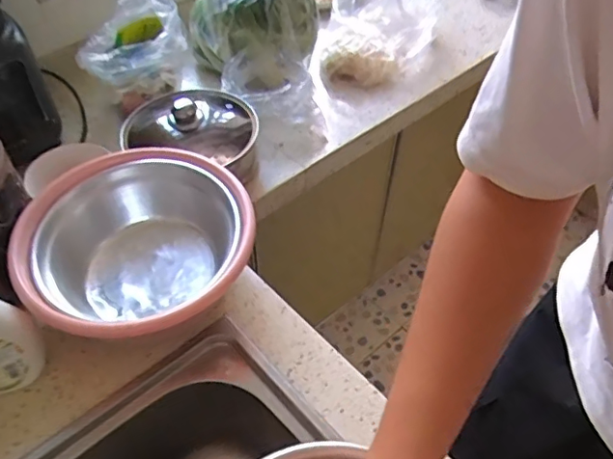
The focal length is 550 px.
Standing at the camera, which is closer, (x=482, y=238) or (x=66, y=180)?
(x=482, y=238)

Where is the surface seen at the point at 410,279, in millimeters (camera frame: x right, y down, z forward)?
(298, 143, 1614)

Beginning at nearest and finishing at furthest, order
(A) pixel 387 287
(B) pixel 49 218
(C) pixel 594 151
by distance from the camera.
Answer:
1. (C) pixel 594 151
2. (B) pixel 49 218
3. (A) pixel 387 287

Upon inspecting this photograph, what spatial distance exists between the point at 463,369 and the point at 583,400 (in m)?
0.190

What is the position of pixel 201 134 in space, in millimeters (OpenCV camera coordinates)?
(-168, -152, 874)

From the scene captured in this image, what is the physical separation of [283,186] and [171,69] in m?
0.284

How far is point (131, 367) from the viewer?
2.118ft

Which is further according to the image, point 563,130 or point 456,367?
point 456,367

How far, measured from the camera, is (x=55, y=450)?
1.900 ft

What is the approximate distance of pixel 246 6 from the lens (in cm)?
90.1

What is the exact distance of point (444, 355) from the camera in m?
0.412

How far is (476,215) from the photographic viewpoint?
0.434 meters

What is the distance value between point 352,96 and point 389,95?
0.218ft

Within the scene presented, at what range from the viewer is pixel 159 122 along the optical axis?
865 millimetres

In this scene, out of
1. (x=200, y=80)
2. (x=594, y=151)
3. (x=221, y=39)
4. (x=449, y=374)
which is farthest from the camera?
(x=200, y=80)

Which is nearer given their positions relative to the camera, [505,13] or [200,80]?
[200,80]

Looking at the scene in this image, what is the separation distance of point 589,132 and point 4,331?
0.567 m

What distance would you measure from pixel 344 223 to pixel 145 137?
1.996 ft

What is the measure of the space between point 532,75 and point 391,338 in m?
1.239

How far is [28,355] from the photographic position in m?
0.604

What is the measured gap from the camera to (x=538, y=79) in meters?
0.348

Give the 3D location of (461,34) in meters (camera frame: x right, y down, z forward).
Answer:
(0.308, -0.390, 1.128)

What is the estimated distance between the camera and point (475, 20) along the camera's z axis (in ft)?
3.787
